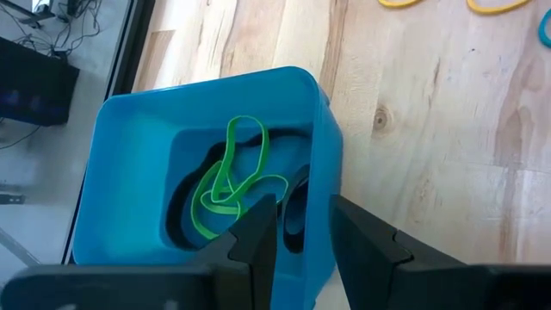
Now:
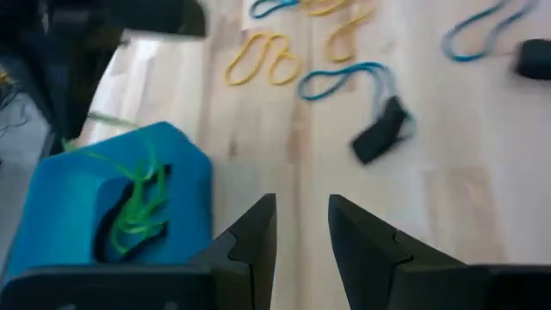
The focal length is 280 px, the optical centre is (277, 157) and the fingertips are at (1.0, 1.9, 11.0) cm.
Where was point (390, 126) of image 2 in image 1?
out of view
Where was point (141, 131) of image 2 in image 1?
[251, 77]
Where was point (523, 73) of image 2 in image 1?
out of view
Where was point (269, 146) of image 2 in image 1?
[453, 130]
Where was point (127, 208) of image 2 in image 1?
[213, 177]
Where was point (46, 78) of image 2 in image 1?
out of view
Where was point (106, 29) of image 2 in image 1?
out of view
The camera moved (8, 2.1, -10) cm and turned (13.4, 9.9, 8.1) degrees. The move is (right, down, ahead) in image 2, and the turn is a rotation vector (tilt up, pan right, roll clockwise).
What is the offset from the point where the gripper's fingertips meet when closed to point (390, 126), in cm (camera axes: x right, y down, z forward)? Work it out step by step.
Same point in image 1: out of view, so can't triangulate
Estimated depth ≈ 22.1 cm
Right of the camera = (x - centre x) × depth / focal length = (390 - 277) × 22.1 / 280 = 8.9 cm
Down from the camera = (y - centre y) × depth / focal length = (126 - 157) × 22.1 / 280 = -2.4 cm
From the fingertips = (right, down, depth) - fingertips = (8.9, -2.4, 22.1) - (1.0, 1.9, 11.0) = (7.9, -4.3, 11.1) cm
Would the fingertips close on that exact spot? no
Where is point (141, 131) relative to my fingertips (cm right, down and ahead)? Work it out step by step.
Same point in image 1: (251, 77)
Lens distortion: small
With the camera's turn undone = (251, 77) rotated by (-13.4, -9.9, -8.1) degrees = (196, 151)
Disparity in x = 196 - 141 = 55 px
Pixels from centre = 196 - 277 = -81 px
Depth = (focal length × move right - pixels from centre × move ahead) / disparity = (280 × 8 - (-81) × (-10)) / 55 = (2240 - 810) / 55 = 1430 / 55 = 26.0 cm
Right of the camera ≈ -12.8 cm
Down from the camera ≈ -2.5 cm
From the fingertips = (right, down, depth) - fingertips = (-12.8, -2.5, 26.0) - (1.0, 1.9, 11.0) = (-13.8, -4.4, 15.0) cm
Would the fingertips close on that exact spot? no
